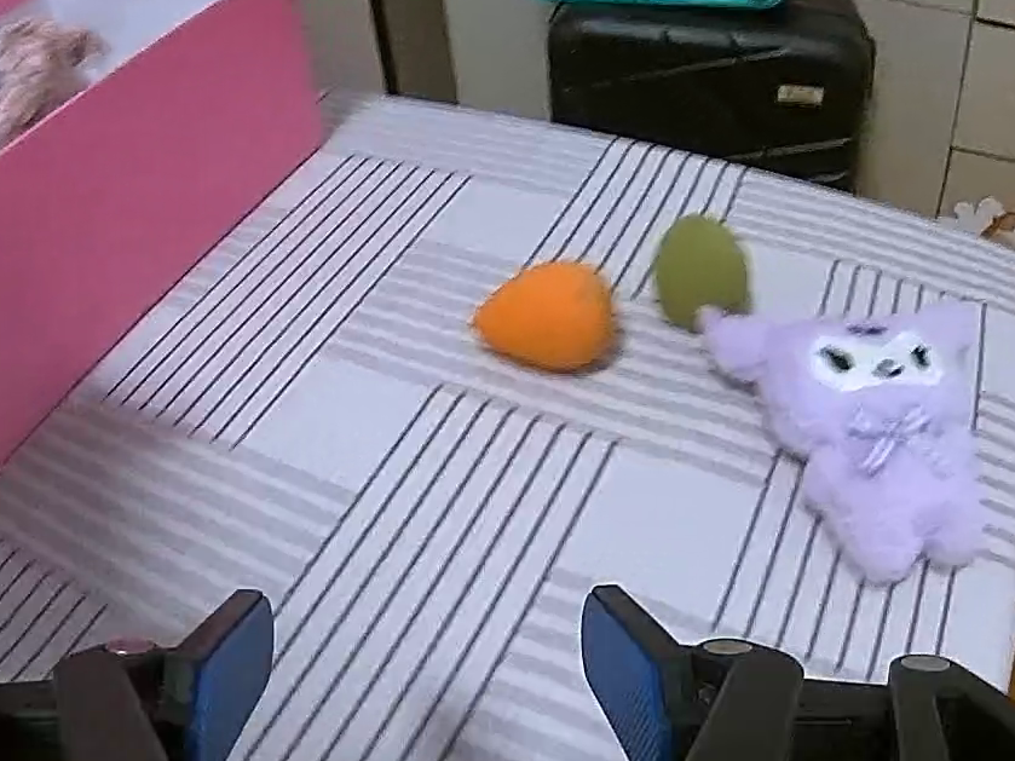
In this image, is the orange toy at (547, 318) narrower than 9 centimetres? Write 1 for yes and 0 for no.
1
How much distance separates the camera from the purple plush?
Measured from the camera, the purple plush is 25.8 centimetres away.
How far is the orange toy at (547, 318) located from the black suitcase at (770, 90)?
The 3D distance between the orange toy at (547, 318) and the black suitcase at (770, 90) comes to 65.2 centimetres.
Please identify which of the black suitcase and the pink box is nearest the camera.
In this photo, of the black suitcase and the pink box, the one closer to the camera is the pink box.
